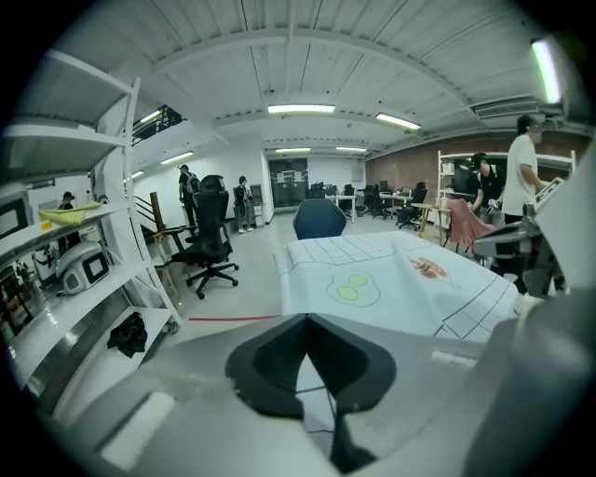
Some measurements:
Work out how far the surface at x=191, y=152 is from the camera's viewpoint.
292.9 centimeters.

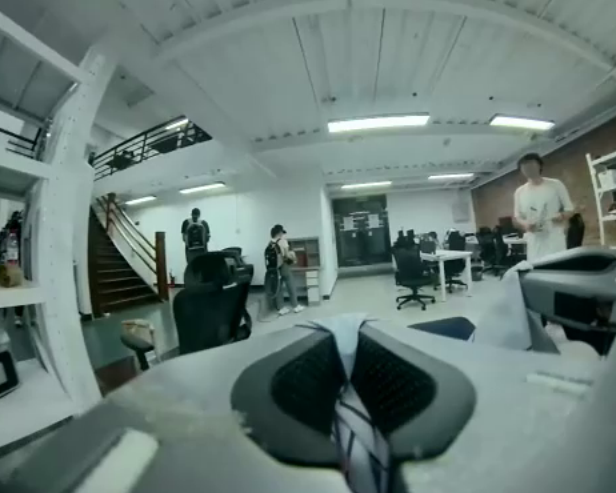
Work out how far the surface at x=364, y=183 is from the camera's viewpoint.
433.7 centimeters.

